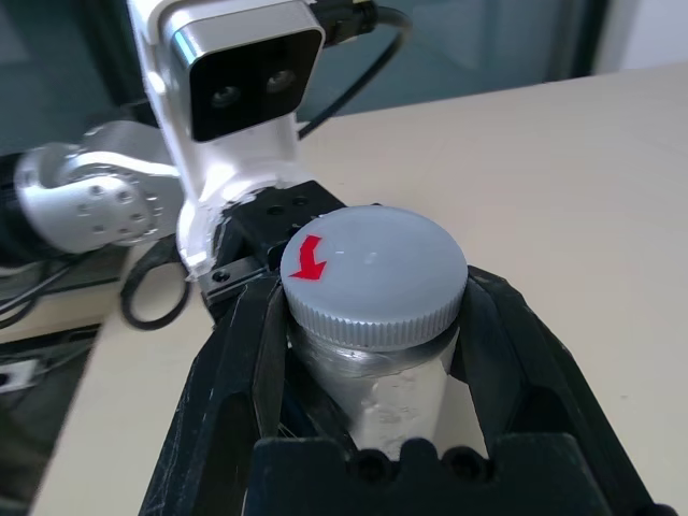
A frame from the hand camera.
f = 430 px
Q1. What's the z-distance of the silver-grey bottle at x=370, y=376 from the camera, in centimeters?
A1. Around 11.7 cm.

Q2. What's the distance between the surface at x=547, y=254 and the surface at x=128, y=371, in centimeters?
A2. Close to 34.8 cm.

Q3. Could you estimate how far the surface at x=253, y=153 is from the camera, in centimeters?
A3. It's roughly 16.9 cm from the lens.

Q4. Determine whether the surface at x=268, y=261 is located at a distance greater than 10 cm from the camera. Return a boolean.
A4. True

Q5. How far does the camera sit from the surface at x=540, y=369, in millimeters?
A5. It's about 84 mm away.

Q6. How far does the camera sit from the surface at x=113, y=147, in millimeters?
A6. That's 204 mm.

